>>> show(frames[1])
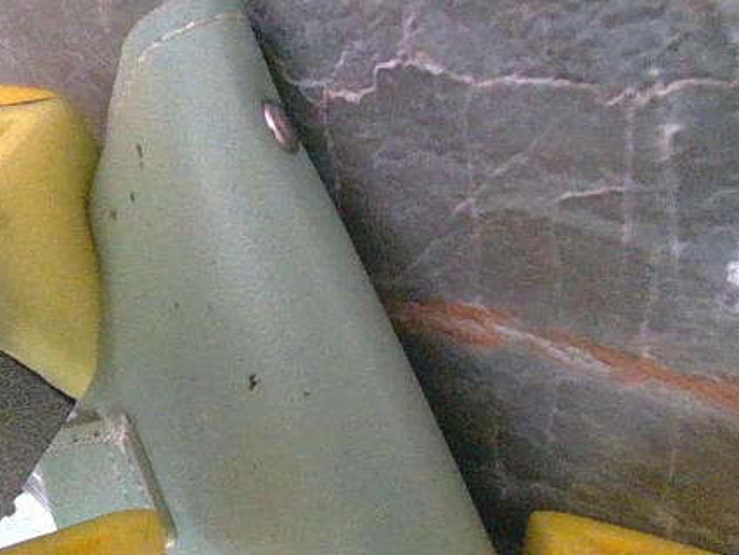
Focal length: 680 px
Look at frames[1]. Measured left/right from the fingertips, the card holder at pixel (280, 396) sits 0.7 cm left.
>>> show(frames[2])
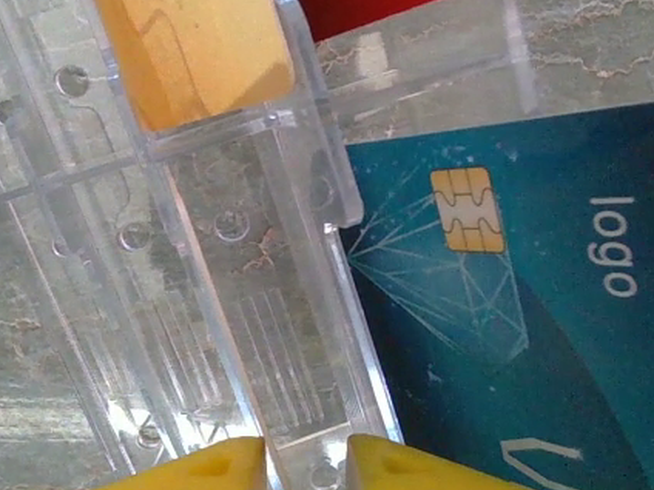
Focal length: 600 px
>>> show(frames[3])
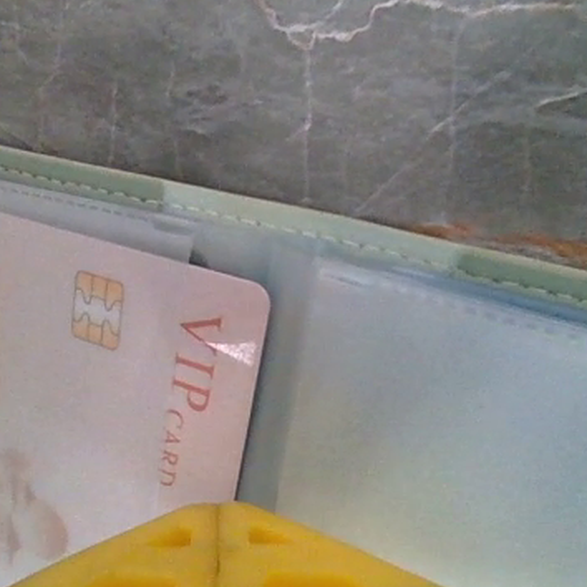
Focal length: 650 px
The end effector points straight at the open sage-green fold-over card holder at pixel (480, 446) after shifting 3.6 cm right and 1.4 cm up.
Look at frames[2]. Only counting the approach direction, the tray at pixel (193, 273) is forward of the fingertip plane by 7.7 cm.
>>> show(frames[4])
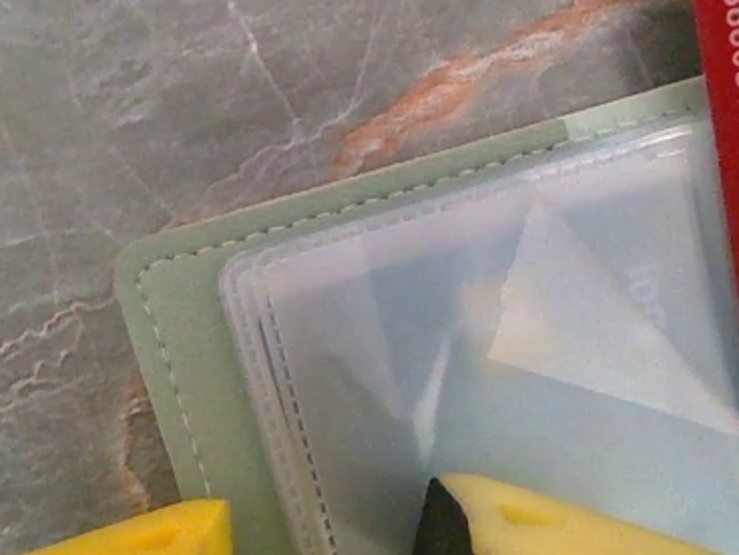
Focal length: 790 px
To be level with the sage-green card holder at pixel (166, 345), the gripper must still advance 1.2 cm.
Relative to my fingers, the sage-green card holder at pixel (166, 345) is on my left.
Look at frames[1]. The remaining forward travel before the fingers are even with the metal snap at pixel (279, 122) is 0.7 cm.
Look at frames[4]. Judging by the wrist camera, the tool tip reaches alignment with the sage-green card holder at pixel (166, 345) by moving up.
